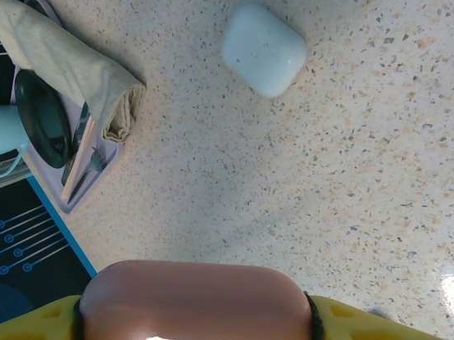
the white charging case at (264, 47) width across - 5.7 cm
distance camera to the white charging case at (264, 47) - 20.2 cm
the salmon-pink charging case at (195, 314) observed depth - 7.1 cm
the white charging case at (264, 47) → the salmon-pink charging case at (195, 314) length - 18.3 cm
